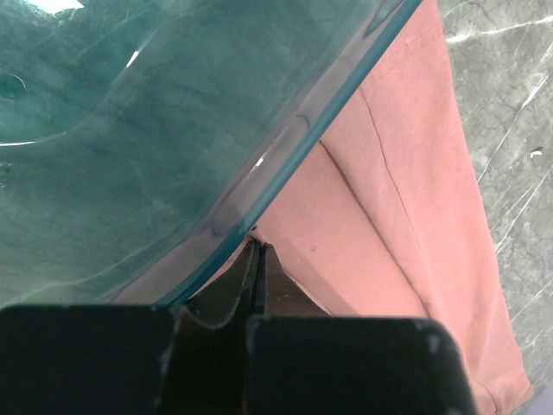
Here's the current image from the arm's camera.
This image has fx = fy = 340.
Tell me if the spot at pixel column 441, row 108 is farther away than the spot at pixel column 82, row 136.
yes
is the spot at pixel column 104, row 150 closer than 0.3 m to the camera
yes
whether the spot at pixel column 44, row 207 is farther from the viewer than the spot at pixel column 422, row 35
no
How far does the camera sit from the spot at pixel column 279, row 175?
about 0.181 m
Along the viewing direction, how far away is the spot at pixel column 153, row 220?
about 0.160 m
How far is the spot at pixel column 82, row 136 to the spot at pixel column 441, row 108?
about 0.200 m
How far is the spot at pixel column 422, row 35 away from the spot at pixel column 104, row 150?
about 0.174 m
